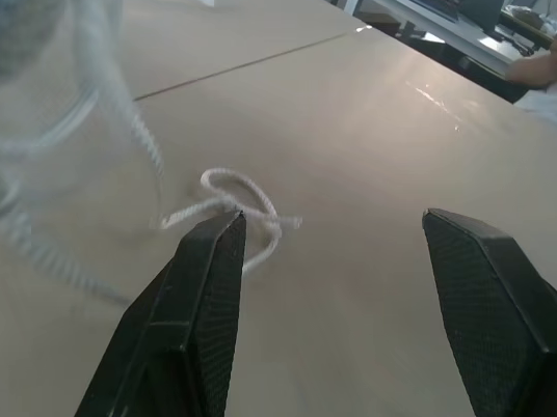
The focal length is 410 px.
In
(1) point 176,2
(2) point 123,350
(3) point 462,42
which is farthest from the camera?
(3) point 462,42

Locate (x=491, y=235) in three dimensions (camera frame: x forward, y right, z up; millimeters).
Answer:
(76, 40, -5)

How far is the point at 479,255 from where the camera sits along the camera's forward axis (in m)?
0.072

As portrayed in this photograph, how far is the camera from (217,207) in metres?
0.196

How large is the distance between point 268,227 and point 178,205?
0.043 metres

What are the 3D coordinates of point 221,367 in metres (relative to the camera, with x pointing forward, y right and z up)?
(0.073, -0.010, -0.028)

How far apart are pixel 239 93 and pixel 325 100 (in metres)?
0.083

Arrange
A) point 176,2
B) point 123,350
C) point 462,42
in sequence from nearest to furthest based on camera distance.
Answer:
point 123,350, point 176,2, point 462,42

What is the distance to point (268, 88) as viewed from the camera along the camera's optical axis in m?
0.321

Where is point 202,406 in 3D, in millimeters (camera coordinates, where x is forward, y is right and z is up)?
(66, -12, -31)

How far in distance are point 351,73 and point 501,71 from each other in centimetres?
90.5

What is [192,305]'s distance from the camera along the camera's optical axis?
0.065 meters

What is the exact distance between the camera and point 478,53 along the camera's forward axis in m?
1.112

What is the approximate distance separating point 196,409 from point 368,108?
0.335m

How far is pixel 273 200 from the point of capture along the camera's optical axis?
0.705 ft

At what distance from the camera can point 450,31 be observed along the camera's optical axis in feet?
3.772

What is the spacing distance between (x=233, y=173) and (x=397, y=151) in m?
0.156

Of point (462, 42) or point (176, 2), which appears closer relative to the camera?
point (176, 2)

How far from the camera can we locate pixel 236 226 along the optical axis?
96 millimetres

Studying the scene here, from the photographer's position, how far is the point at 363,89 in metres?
0.390

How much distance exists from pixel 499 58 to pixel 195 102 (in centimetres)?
111.0

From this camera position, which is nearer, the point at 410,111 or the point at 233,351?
the point at 233,351
